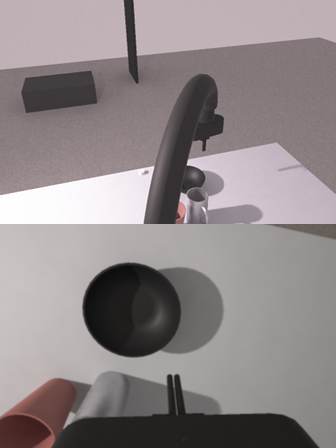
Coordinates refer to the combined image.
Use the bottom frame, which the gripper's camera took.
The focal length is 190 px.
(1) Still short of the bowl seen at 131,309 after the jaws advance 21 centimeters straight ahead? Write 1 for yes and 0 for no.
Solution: 0
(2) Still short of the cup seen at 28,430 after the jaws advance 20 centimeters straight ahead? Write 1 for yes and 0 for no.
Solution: 0
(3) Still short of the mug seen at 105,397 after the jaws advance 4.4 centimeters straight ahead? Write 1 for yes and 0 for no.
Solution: 1
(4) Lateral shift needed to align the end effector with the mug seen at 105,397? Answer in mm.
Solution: Left: 94 millimeters
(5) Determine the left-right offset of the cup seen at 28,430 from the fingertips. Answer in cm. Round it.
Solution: Left: 23 centimeters
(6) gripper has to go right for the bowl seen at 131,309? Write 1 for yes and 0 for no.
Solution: 0
